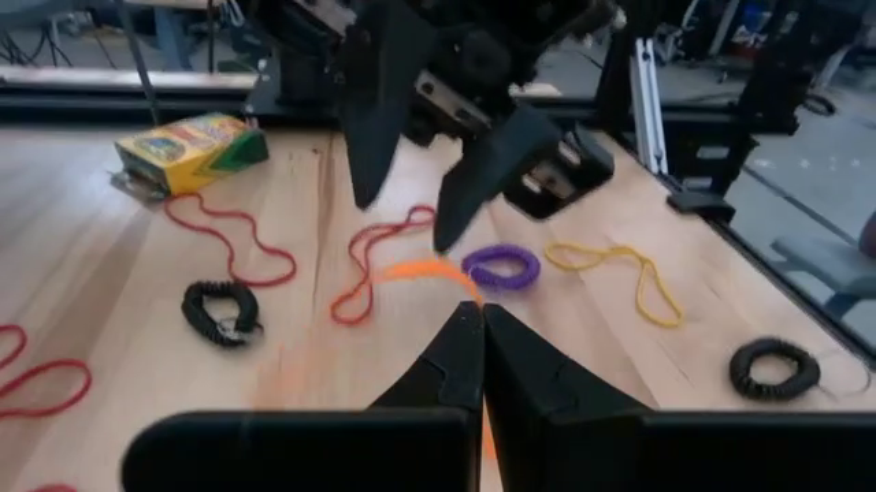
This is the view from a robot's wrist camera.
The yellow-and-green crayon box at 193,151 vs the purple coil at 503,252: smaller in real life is the purple coil.
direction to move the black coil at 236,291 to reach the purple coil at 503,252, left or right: right
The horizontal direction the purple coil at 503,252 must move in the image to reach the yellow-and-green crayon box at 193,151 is left.
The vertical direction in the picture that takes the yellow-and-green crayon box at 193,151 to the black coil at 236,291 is down.
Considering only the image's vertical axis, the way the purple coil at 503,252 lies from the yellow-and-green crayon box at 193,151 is down.
